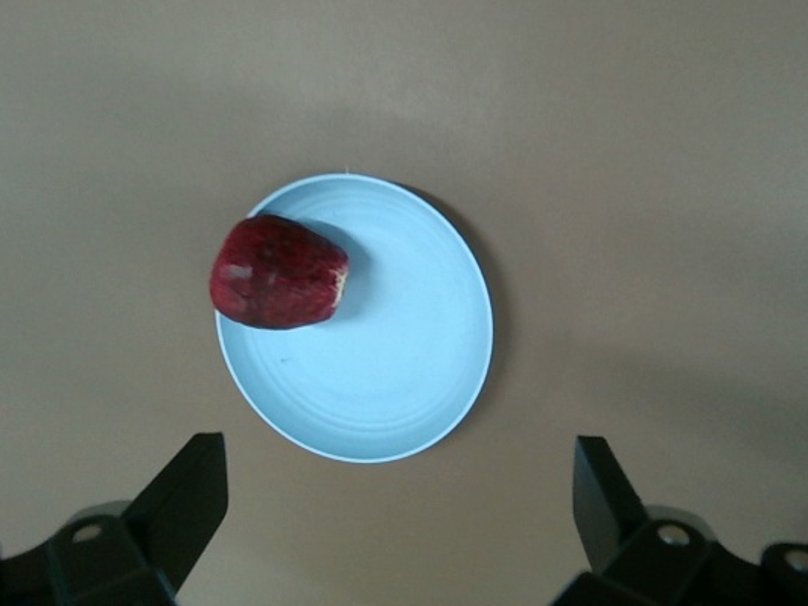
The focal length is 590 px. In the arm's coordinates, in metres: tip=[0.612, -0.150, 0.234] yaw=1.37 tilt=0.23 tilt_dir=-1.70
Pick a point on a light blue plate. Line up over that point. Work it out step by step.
Light blue plate: pixel (432, 395)
Where the gripper would land: (502, 303)
Gap right in the image ≈ -0.046 m
Gap up in the image ≈ -0.064 m
Image right, in the arm's axes = (cos(yaw), sin(yaw)) = (cos(1.37), sin(1.37)) = (0.199, 0.980)
Image up, in the arm's axes = (-sin(yaw), cos(yaw)) = (-0.980, 0.199)
Move = gap right × image right + gap up × image up = -0.046 × (0.199, 0.980) + (-0.064) × (-0.980, 0.199) = (0.054, -0.058) m
New position = tip + move = (0.612, -0.150) + (0.054, -0.058) = (0.666, -0.208) m
Distance to move = √(0.054² + (-0.058)²) = 0.079 m
Lined up to begin with (within 0.02 m)? 0.079 ≥ 0.02, so no
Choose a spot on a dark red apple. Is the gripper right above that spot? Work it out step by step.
Dark red apple: pixel (282, 274)
Where the gripper would land: (502, 303)
Gap right in the image ≈ -0.128 m
Gap up in the image ≈ 0.026 m
Image right, in the arm's axes = (cos(yaw), sin(yaw)) = (cos(1.37), sin(1.37)) = (0.199, 0.980)
Image up, in the arm's axes = (-sin(yaw), cos(yaw)) = (-0.980, 0.199)
Move = gap right × image right + gap up × image up = -0.128 × (0.199, 0.980) + 0.026 × (-0.980, 0.199) = (-0.051, -0.120) m
New position = tip + move = (0.612, -0.150) + (-0.051, -0.120) = (0.561, -0.270) m
Distance to move = √((-0.051)² + (-0.120)²) = 0.130 m
Lined up (within 0.02 m)? 0.130 ≥ 0.02, so no
